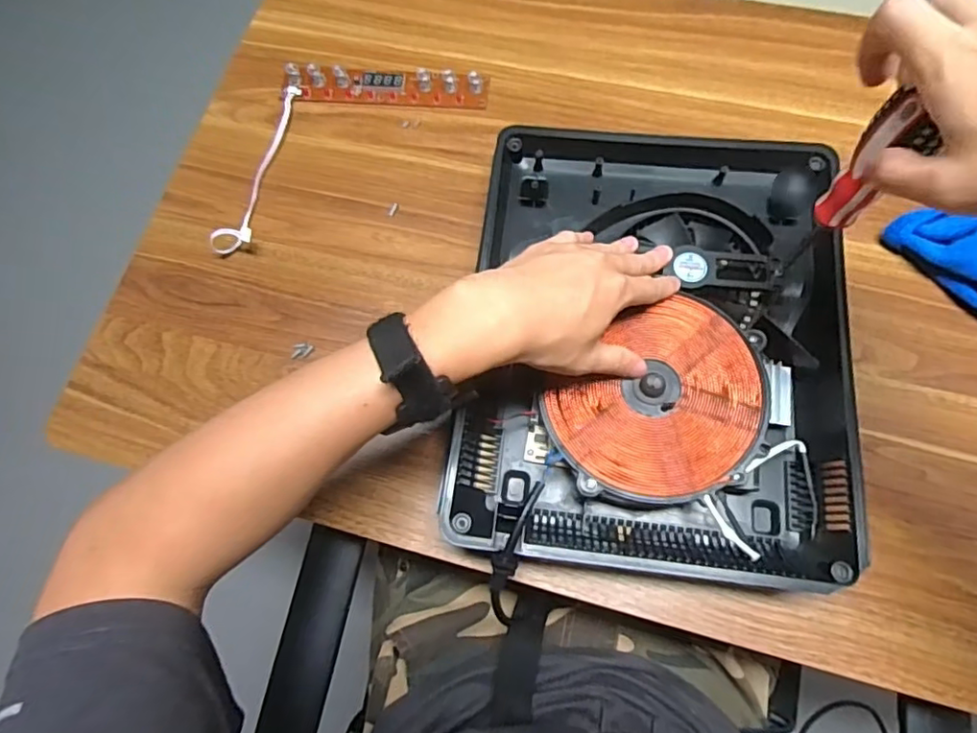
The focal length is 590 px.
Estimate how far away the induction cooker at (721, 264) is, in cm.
45.7
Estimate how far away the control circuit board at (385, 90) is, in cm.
58.2
